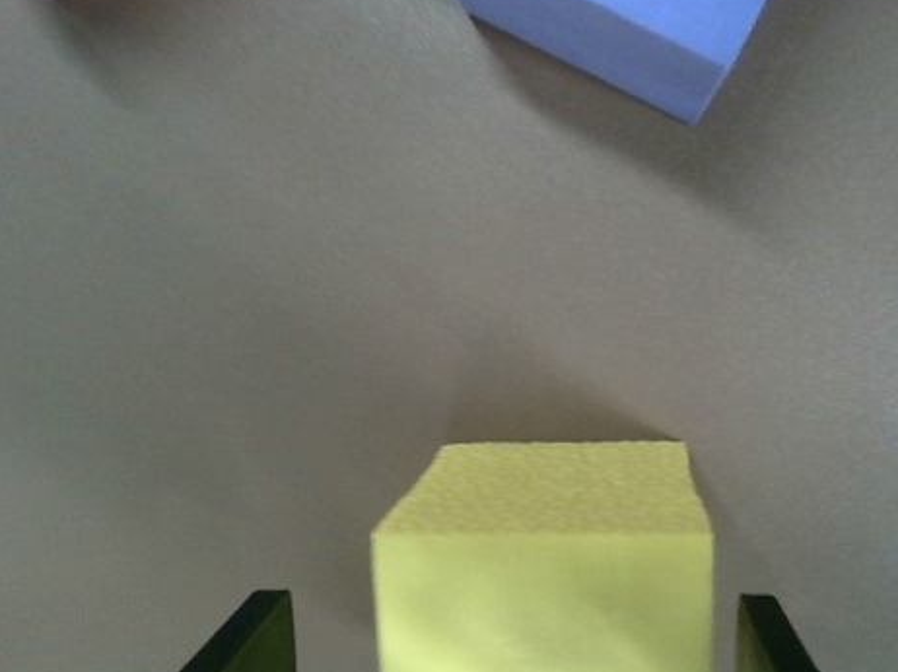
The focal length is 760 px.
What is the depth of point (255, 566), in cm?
20.1
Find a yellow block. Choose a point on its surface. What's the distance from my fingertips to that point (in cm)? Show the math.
Where the fingertips would meet: at (514, 636), depth ~ 16.4 cm
Yellow block: at (545, 568), depth ~ 12.9 cm
Forward = object depth - fingertip depth = 12.9 - 16.4 = -3.5 cm
Right of the fingertips ~ 0.7 cm
Down from the fingertips ~ -2.5 cm
Straight-line distance = sqrt(forward**2 + right**2 + down**2) = sqrt((-3.5)**2 + 0.7**2 + (-2.5)**2) = 4.4 cm
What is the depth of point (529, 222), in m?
0.182
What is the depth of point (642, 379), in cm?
18.6
